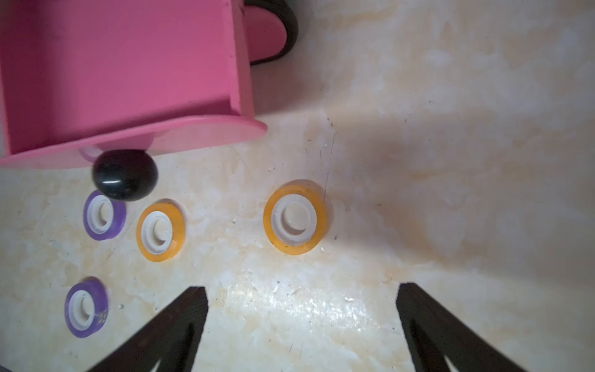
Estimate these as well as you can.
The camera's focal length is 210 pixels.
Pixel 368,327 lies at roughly 0.164 meters from the camera.
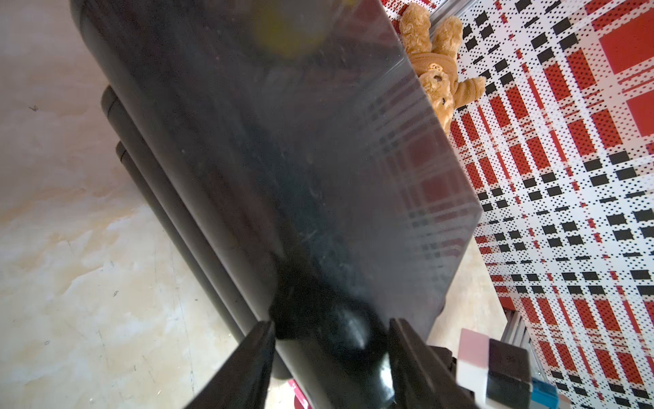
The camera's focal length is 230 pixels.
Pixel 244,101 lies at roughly 0.094 meters from the camera.
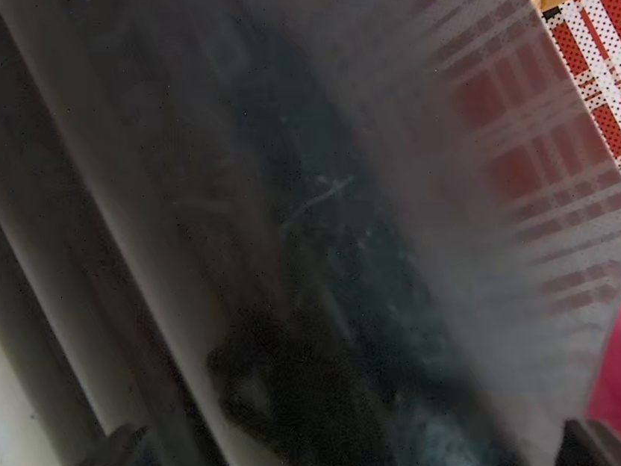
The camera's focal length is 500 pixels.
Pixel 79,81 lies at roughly 0.102 meters from the camera.
